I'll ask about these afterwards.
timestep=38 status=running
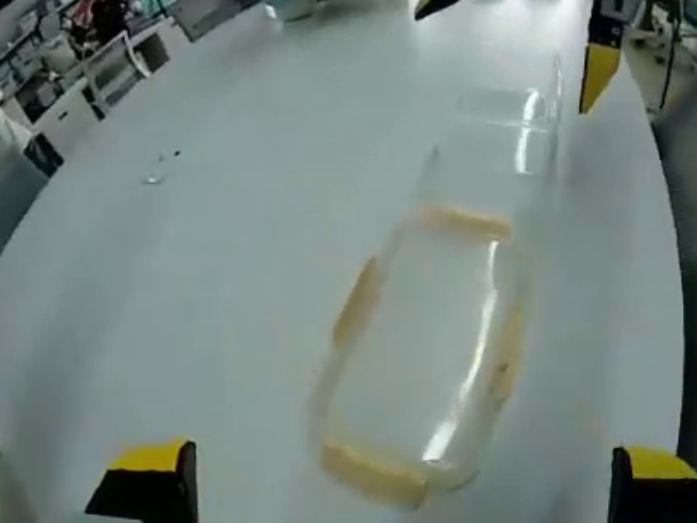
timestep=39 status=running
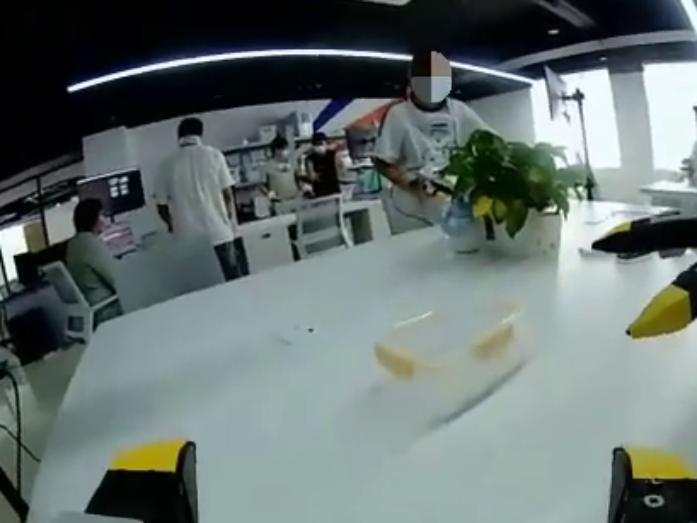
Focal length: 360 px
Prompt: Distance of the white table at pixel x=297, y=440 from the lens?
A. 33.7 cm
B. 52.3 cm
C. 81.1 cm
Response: A.

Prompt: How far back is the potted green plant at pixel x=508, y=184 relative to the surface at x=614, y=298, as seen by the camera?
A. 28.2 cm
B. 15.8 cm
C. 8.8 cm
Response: A.

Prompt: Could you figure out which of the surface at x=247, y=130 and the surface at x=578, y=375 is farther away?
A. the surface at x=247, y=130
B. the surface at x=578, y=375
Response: A.

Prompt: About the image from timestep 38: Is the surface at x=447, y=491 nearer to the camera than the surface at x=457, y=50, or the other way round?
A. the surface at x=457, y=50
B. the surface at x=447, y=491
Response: B.

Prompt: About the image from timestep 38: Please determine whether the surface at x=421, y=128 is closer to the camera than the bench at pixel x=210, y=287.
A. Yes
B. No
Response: B.

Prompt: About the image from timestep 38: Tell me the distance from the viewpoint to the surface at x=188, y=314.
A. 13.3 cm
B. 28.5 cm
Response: B.

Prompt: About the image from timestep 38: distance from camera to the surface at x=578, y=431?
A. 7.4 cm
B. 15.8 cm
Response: B.

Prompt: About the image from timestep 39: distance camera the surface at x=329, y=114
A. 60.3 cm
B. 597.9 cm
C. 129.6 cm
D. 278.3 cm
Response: B.

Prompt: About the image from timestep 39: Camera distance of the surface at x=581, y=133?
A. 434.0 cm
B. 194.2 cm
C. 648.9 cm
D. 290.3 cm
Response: B.

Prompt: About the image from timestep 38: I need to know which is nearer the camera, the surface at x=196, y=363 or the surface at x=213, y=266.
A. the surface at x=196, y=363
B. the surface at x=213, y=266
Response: A.

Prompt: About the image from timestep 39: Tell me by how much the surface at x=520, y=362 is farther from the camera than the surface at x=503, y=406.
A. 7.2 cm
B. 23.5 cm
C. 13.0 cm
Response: A.

